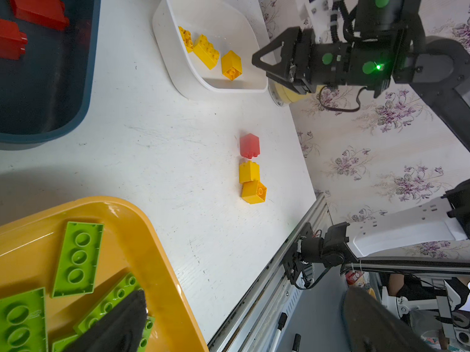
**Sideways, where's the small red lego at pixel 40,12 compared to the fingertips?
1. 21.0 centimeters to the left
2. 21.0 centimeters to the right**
1.

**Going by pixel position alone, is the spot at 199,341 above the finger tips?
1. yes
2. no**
2.

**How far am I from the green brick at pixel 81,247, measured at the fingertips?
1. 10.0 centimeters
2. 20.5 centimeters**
2.

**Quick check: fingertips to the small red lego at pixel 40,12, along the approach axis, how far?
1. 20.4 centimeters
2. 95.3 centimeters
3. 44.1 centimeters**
1.

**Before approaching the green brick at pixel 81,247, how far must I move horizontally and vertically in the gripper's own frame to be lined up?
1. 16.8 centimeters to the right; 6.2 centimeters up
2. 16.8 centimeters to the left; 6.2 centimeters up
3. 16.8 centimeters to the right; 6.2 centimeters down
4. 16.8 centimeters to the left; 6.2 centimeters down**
4.

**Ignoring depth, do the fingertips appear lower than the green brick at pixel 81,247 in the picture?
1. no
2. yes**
2.

